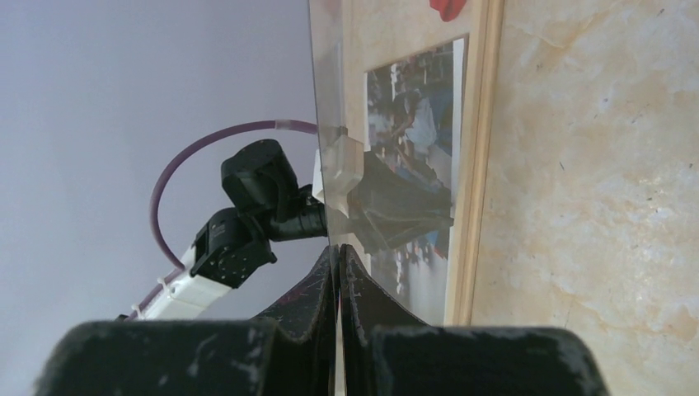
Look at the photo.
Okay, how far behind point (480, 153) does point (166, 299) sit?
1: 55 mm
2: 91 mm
1: 55 mm
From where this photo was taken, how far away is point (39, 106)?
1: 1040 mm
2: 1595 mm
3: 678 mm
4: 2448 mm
3: 678 mm
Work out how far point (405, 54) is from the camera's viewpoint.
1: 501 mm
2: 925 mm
1: 501 mm
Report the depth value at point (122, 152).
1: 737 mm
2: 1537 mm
1: 737 mm
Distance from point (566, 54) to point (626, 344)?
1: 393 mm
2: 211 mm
2: 211 mm
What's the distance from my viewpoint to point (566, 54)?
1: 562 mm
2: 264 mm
2: 264 mm
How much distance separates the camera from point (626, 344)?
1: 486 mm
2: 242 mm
2: 242 mm
